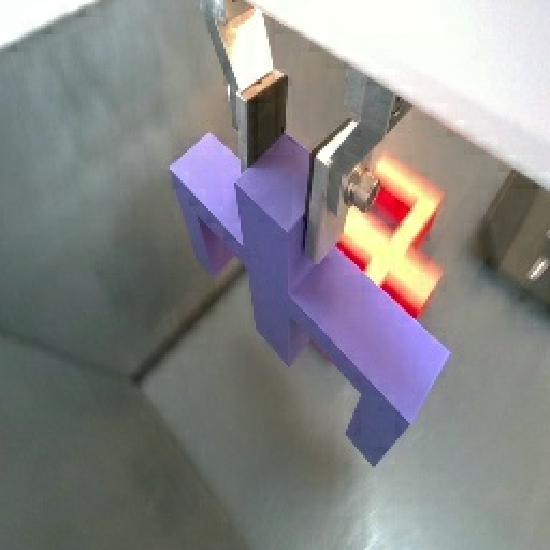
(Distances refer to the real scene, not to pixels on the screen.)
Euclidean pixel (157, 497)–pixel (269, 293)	12.0 cm
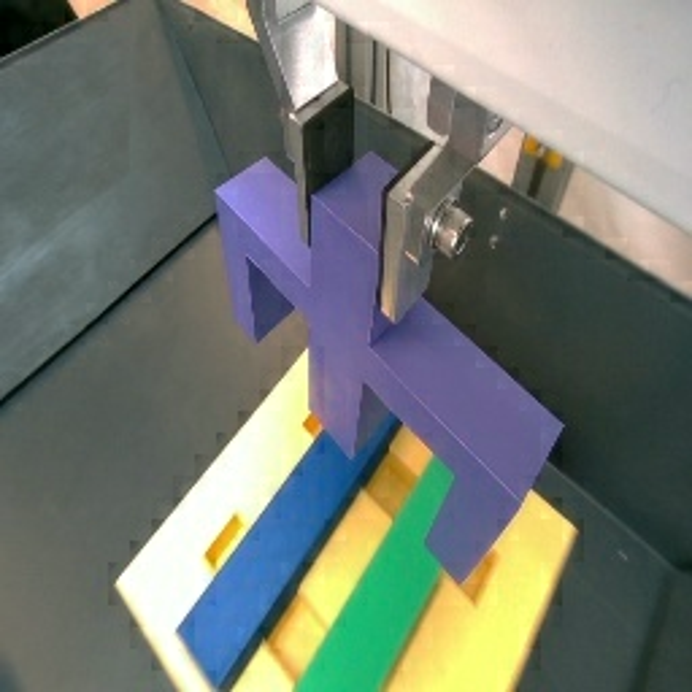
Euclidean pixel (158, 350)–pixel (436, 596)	32.5 cm
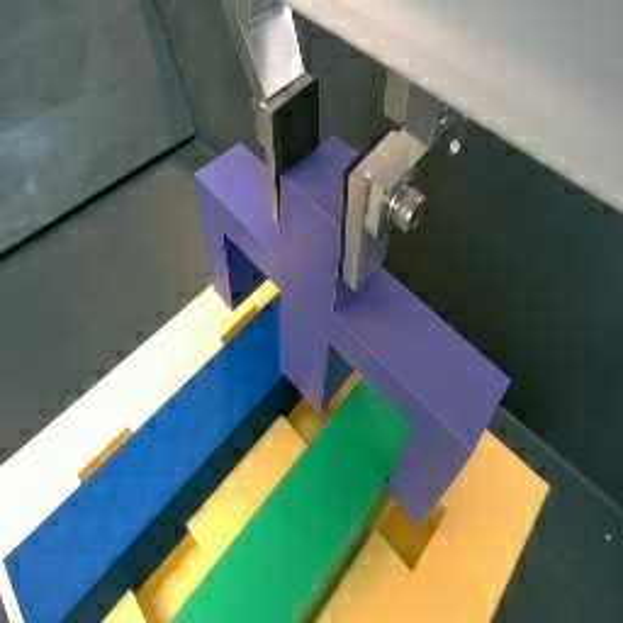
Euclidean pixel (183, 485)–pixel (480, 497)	15.6 cm
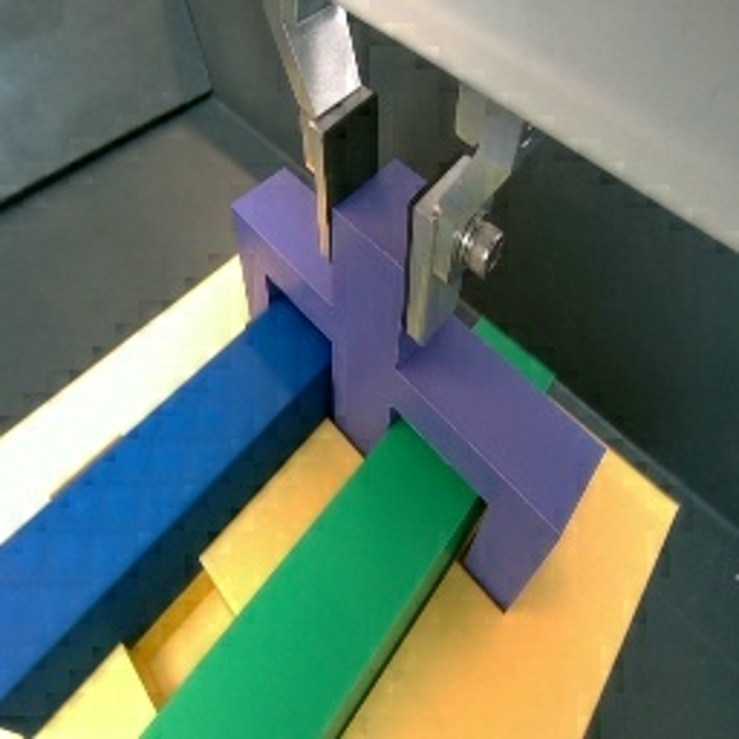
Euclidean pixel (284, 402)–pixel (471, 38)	12.6 cm
